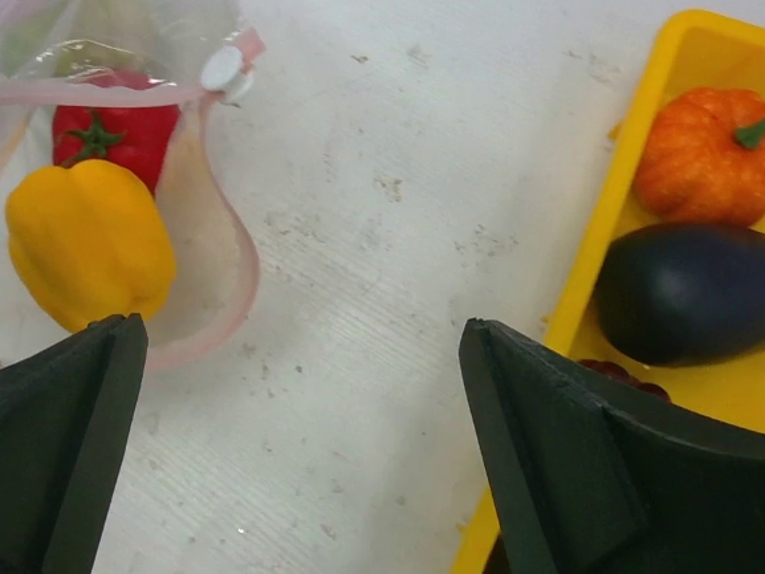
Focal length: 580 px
With respect to the yellow toy pepper, is the orange pumpkin on the right or the left as seen in the photo?
[A] right
[B] left

[A]

To line up with the dark purple eggplant, does the gripper go right or left?
[A] left
[B] right

[B]

Image question: is the yellow toy pepper up or down from the orange pumpkin?
[A] down
[B] up

[A]

